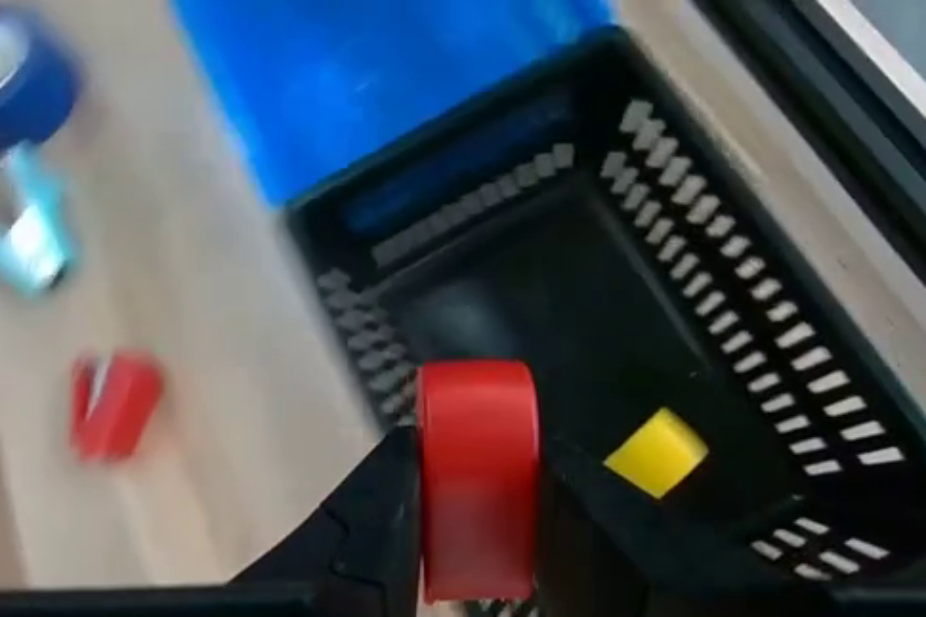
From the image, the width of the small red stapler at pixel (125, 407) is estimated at 3 cm.
